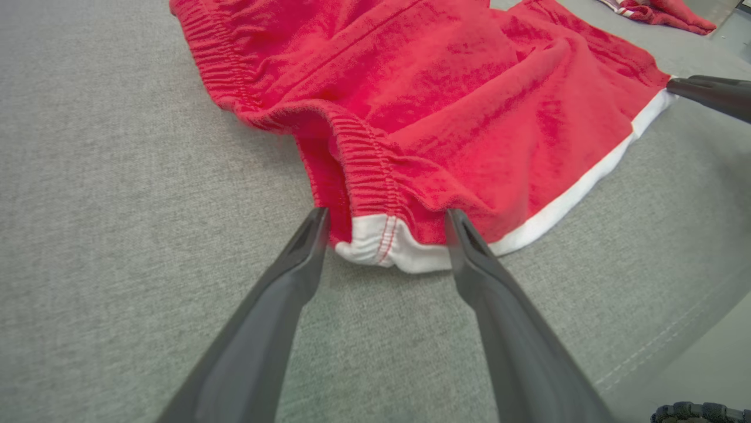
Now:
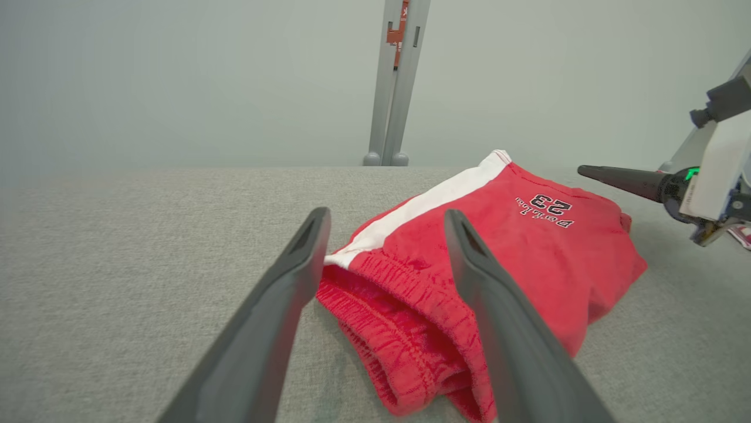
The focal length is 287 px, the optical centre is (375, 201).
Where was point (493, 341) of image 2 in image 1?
on the gripper
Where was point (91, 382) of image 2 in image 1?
out of view
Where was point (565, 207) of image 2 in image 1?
out of view
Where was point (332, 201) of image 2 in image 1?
out of view
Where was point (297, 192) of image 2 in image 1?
out of view
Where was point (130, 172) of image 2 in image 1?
out of view
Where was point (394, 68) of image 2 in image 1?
out of view
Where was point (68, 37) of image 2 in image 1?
out of view
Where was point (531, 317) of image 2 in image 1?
on the gripper
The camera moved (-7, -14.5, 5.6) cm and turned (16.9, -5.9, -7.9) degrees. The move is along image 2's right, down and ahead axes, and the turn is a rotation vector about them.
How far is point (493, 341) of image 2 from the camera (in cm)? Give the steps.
Same point in image 1: it moves with the camera, so can't triangulate
Estimated depth ~ 6.7 cm
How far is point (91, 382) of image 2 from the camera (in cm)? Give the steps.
Same point in image 1: out of view, so can't triangulate
Estimated depth ~ 13.5 cm
